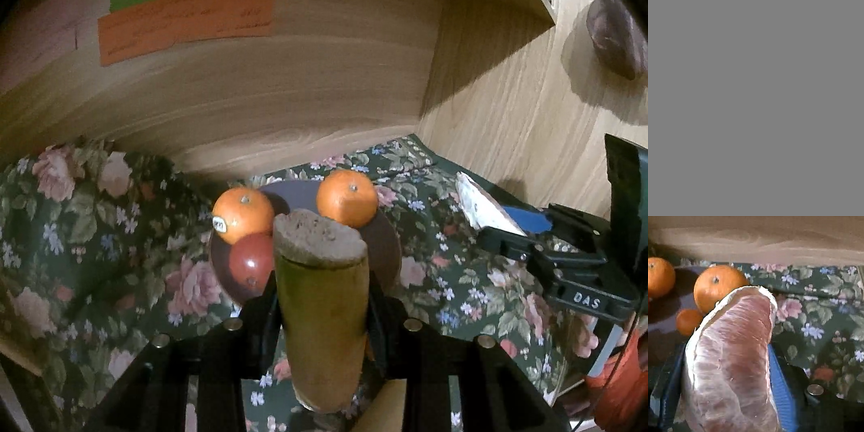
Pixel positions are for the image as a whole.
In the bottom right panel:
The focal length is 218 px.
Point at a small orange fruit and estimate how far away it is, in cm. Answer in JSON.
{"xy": [689, 321], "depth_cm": 24.0}
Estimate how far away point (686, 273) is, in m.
0.35
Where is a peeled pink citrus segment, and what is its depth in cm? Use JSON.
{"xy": [734, 372], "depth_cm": 9.8}
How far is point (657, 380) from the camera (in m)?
0.08
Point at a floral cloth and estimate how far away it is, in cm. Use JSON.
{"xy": [854, 344], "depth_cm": 22.8}
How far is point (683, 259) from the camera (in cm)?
40.6
